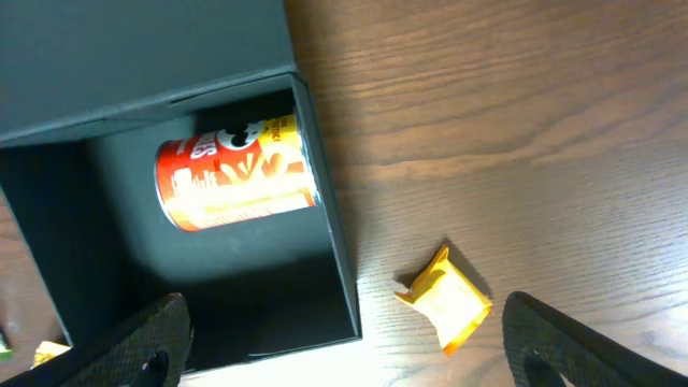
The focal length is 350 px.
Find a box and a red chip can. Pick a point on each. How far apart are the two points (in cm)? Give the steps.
Box: at (132, 73), depth ≈ 21.0 cm
Red chip can: at (232, 175), depth ≈ 22.2 cm
Offset in the image plane ≈ 8.4 cm
Depth offset = 22.2 − 21.0 = 1.2 cm
Straight-line distance = √(offset in the image plane² + depth offset²) = √(8.4² + 1.2²) = 8.5 cm
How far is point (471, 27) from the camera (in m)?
0.271
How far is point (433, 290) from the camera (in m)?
0.289
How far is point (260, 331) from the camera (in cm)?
27.0
